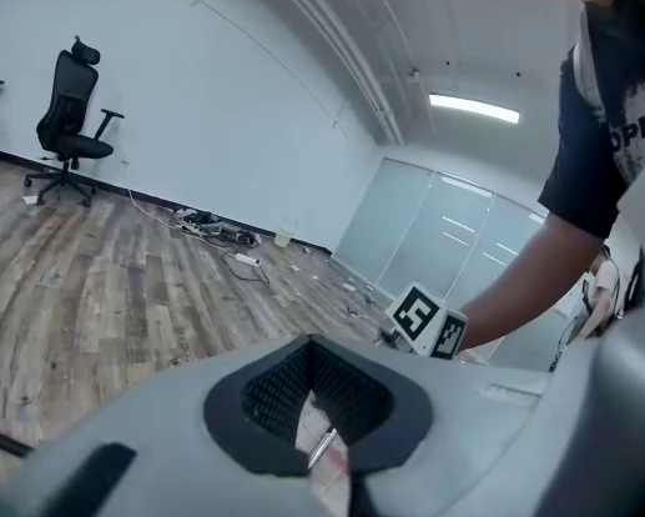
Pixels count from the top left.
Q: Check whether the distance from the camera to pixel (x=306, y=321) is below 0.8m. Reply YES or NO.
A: NO
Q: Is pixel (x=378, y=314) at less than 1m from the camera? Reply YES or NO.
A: NO
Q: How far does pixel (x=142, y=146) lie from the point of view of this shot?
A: 1.15m
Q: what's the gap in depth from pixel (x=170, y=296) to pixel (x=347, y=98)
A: 1.76m
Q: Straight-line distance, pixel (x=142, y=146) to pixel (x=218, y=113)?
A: 0.85m
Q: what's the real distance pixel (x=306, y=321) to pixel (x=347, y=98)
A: 3.33m
